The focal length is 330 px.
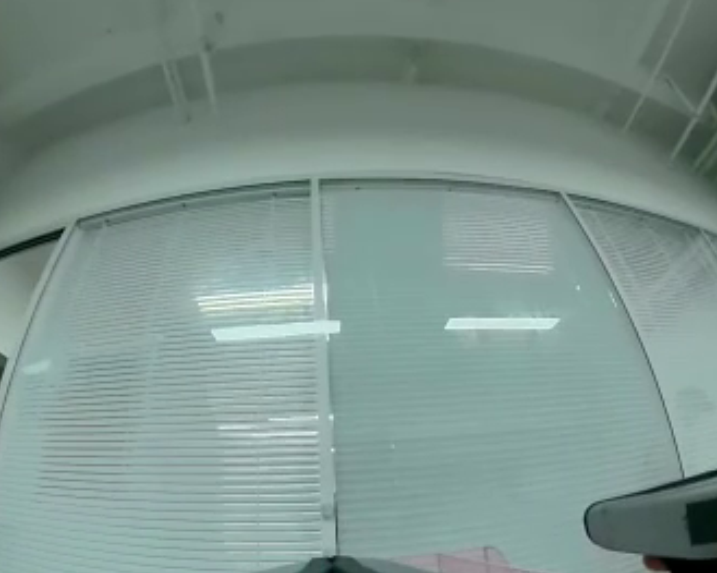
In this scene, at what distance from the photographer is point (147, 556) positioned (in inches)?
19.37

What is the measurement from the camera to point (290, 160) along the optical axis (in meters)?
1.48

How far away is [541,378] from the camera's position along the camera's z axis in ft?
2.81

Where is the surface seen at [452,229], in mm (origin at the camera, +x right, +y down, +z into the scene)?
(338, -213, 1231)

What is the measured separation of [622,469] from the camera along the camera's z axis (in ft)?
2.26

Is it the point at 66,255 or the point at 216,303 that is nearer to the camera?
the point at 216,303

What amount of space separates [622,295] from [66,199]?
251.9cm

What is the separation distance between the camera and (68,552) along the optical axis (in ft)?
1.50

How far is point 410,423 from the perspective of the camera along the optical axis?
75.4 cm

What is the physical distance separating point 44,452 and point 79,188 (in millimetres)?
1399

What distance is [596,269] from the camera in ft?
3.87

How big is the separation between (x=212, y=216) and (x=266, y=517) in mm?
1111

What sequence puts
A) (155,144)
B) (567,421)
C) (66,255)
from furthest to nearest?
(155,144)
(66,255)
(567,421)

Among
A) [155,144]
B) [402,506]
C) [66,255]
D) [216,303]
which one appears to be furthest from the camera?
[155,144]

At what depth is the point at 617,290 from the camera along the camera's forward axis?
1.11 meters

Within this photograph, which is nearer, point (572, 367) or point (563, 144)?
point (572, 367)

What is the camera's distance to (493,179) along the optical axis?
1.44 metres

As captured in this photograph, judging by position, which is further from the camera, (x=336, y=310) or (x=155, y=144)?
(x=155, y=144)

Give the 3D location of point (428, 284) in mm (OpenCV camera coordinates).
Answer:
(218, -11, 1049)

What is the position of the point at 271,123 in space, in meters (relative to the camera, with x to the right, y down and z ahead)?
(-0.433, -0.877, 1.717)

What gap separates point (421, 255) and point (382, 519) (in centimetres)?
82.1

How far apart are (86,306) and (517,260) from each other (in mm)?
1543

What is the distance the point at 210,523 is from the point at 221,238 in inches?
37.67
